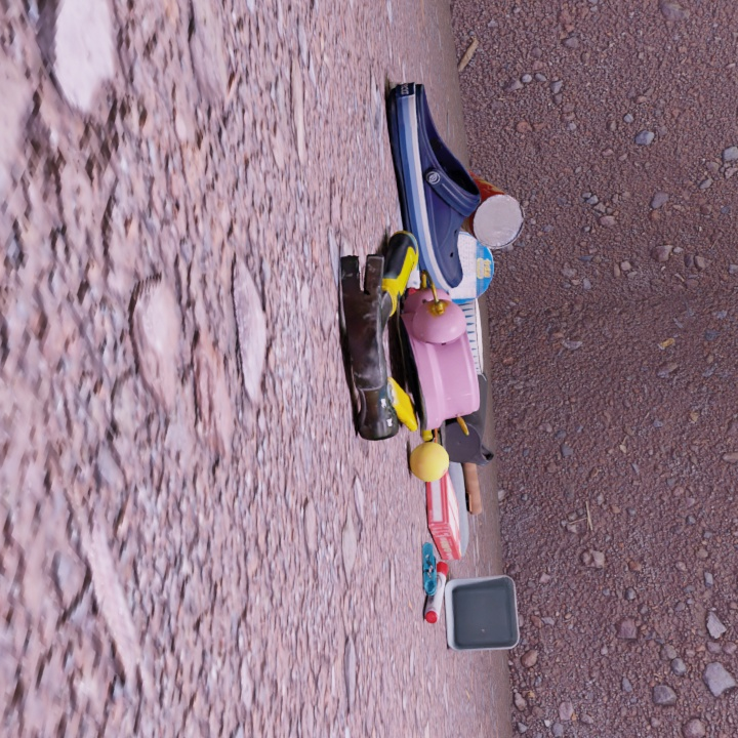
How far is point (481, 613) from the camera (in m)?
1.181
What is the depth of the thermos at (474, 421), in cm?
135.0
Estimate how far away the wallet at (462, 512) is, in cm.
130.4
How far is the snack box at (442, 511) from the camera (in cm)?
114.7
